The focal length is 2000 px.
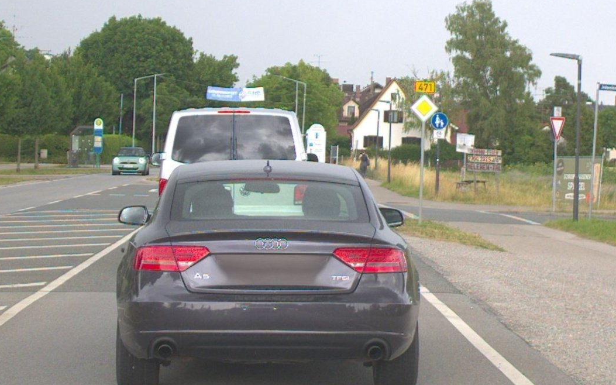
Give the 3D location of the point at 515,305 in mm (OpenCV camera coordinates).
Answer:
(2086, 1129, 20231)

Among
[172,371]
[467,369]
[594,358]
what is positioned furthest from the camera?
[594,358]

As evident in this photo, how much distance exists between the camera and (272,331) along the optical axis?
433 inches

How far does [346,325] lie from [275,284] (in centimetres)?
47

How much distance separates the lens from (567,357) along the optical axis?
1477 centimetres

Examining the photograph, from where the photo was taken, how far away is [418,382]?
11632 millimetres

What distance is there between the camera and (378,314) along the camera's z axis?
11.0 m

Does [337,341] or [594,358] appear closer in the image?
[337,341]

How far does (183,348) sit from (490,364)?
323 centimetres

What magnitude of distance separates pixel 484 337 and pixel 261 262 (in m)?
4.98

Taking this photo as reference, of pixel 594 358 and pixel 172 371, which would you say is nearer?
pixel 172 371

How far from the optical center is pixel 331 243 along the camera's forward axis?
11.1 metres

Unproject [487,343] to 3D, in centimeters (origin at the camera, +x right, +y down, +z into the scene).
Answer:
(137, 115, 1532)

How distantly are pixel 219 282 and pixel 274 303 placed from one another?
1.07ft

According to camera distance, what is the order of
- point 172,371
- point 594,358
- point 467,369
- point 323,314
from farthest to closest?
point 594,358 → point 467,369 → point 172,371 → point 323,314

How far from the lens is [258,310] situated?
10.8 meters

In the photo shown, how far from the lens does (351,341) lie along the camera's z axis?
11.1 m

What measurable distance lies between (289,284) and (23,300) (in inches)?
323

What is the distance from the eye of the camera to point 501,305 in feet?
65.4

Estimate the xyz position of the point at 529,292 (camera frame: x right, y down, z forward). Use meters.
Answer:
(2.40, 1.08, 21.74)

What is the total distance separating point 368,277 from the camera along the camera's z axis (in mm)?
10809

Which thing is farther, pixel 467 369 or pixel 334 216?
pixel 467 369

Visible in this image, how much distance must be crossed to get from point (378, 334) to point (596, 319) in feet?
25.8
